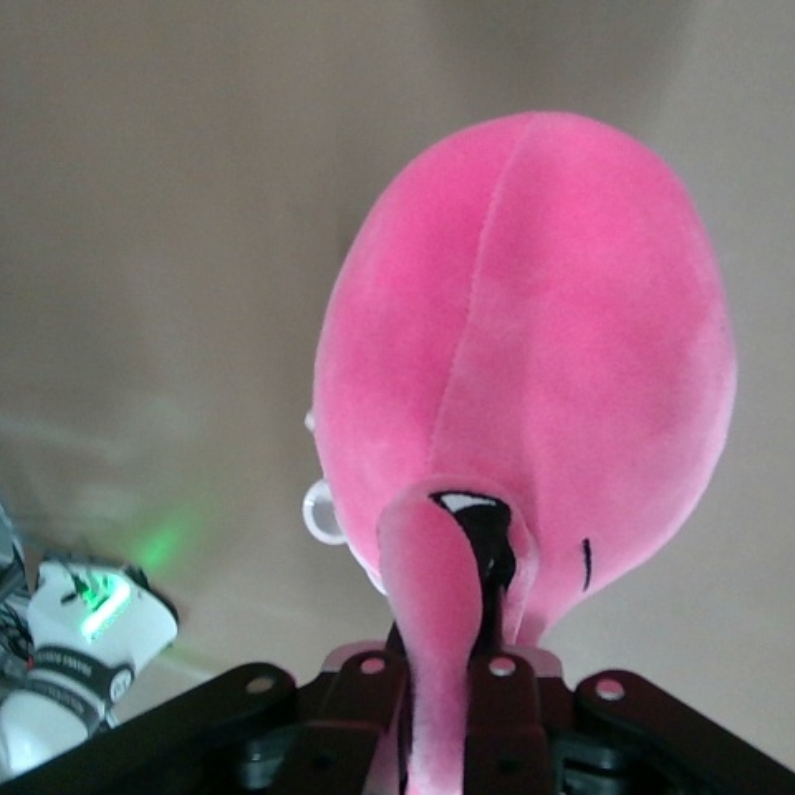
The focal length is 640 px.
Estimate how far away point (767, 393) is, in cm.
51.7
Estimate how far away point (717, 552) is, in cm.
62.6
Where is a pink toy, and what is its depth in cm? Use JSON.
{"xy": [527, 360], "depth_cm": 15.3}
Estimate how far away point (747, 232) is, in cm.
45.0
